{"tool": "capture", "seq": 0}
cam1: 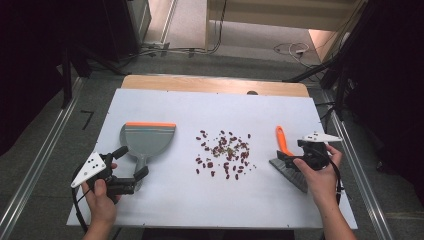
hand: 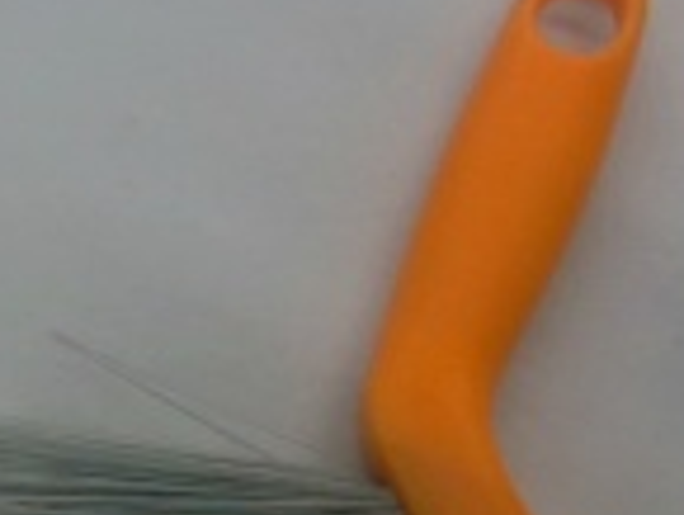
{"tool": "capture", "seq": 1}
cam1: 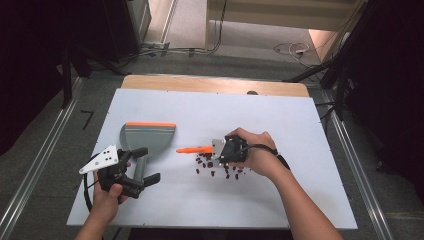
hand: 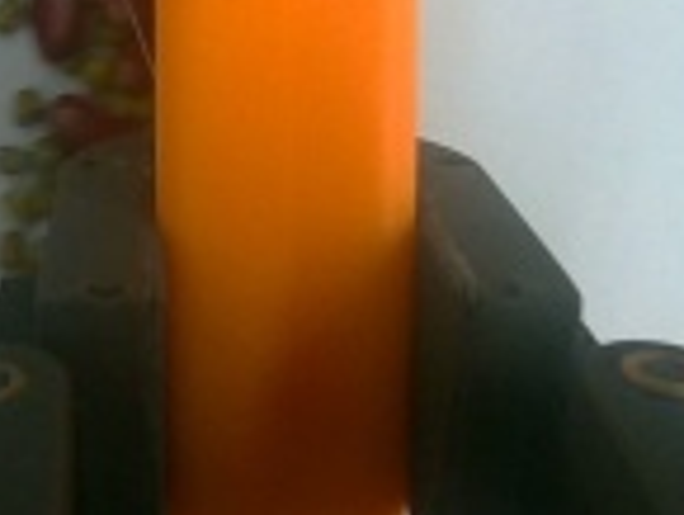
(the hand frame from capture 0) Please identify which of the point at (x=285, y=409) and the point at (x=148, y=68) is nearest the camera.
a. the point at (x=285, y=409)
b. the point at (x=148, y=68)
a.
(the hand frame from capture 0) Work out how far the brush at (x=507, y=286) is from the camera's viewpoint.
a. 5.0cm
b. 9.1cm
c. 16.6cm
c.
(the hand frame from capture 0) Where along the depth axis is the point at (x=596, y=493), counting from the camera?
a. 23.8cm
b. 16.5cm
b.
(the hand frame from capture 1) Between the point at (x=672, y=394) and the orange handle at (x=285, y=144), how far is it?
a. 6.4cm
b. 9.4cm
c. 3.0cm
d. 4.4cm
c.
